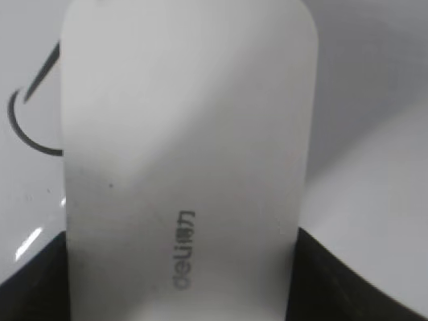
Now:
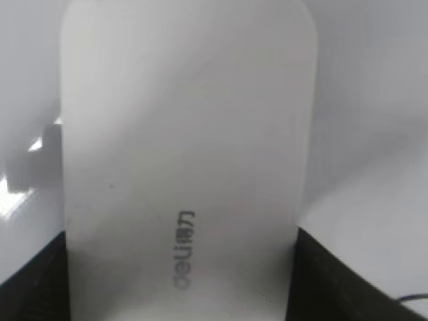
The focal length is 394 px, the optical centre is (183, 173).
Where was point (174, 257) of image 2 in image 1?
moved
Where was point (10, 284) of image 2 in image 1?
on the gripper
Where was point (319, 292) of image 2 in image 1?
on the gripper
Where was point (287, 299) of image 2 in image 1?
on the gripper
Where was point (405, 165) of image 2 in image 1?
out of view
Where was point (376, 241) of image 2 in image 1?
out of view
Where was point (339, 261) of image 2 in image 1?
on the gripper
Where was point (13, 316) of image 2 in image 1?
on the gripper
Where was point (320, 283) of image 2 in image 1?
on the gripper
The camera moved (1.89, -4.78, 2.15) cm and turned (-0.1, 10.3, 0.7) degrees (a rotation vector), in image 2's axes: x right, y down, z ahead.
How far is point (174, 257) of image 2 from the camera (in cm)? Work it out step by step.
In image 1: it moved, so can't triangulate
Depth by eye ~ 10.9 cm
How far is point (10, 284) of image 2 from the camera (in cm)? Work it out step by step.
In image 1: it moves with the camera, so can't triangulate
Depth by eye ~ 8.6 cm
